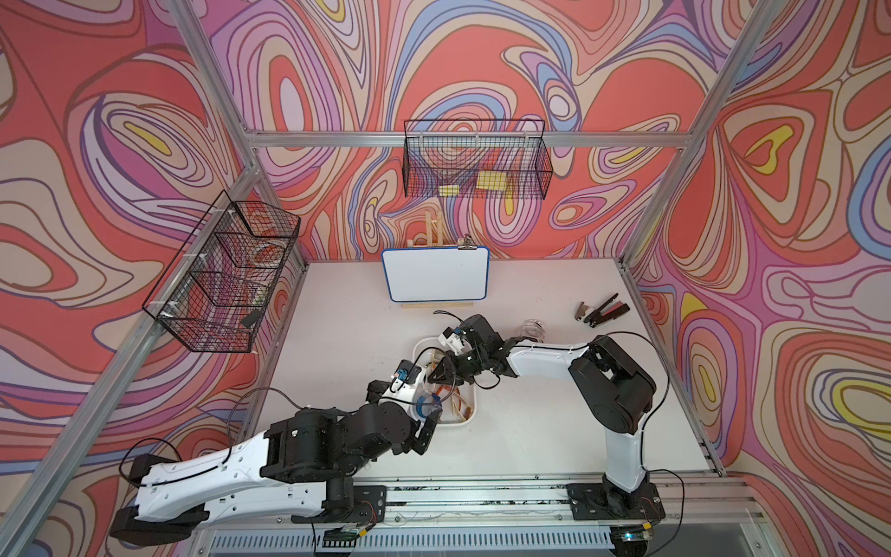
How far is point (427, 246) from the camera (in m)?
0.937
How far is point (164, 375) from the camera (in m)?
0.672
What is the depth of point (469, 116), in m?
0.901
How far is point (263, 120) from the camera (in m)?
0.887
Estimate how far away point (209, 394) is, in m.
0.806
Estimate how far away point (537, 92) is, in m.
0.852
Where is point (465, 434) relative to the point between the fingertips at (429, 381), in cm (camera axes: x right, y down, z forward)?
8.9, 12.3, -3.0
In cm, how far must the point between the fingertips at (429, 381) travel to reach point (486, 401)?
16.7
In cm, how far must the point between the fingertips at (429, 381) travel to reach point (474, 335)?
21.1
